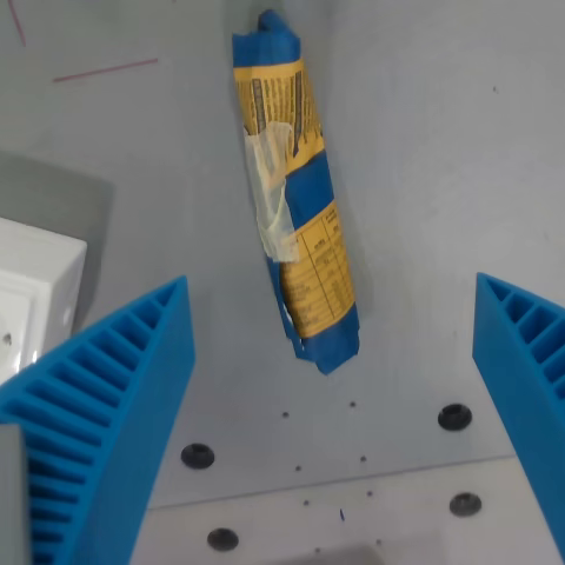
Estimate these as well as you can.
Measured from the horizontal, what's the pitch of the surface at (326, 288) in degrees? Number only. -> 41
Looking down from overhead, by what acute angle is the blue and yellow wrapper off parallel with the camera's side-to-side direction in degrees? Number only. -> 77
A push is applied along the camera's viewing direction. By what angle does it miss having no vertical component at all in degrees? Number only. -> 65
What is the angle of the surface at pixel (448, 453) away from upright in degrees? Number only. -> 90
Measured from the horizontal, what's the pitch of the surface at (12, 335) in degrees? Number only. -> 20
